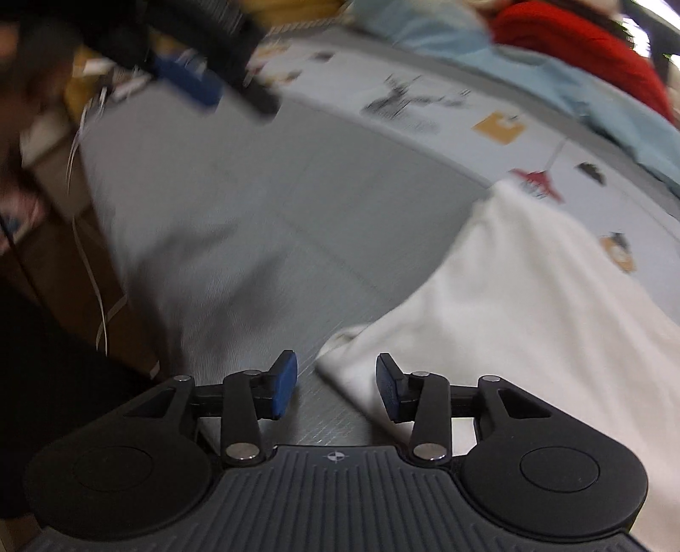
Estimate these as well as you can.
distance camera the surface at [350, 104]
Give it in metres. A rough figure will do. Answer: roughly 0.43 m
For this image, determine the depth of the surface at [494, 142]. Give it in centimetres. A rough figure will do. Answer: roughly 38 cm
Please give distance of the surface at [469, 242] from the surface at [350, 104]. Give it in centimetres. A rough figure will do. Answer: roughly 32 cm
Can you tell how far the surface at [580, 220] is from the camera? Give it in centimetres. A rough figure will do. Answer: roughly 29 cm
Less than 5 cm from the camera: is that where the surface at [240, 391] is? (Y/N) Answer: N
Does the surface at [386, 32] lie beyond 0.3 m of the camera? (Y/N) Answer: Y
